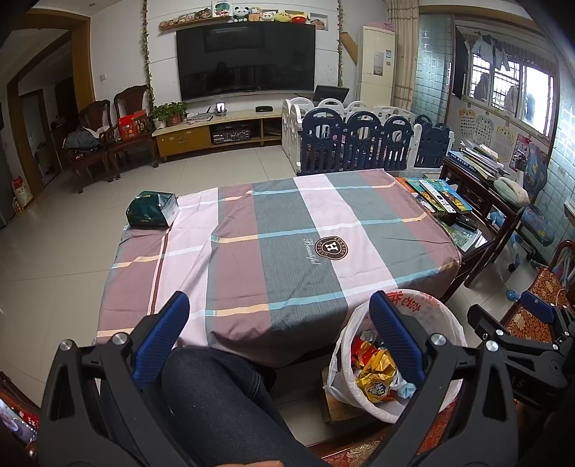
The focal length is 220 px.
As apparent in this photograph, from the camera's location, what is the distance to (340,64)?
2301 mm

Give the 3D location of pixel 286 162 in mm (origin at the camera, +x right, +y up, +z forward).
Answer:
(-11, 695, 2108)

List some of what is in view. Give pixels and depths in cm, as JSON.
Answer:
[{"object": "checked tablecloth", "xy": [287, 230], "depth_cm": 58.5}]

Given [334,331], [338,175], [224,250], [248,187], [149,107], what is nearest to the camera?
[334,331]

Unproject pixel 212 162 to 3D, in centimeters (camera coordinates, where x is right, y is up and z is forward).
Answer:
(-78.4, 75.1, 215.3)

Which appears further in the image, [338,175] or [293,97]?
[293,97]

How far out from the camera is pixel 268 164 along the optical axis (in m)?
2.09

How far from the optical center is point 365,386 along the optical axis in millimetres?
337

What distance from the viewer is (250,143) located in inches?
98.75

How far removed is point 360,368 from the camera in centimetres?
37.6

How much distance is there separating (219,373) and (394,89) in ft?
10.82

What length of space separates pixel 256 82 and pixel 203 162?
1.20m

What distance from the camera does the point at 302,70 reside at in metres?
2.23

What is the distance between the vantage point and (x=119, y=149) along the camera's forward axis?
1.82m

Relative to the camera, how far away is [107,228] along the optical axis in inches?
53.77

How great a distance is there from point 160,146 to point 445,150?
126.72 inches

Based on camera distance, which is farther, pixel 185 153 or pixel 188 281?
pixel 185 153

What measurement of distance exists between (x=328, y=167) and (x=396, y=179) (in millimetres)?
1088
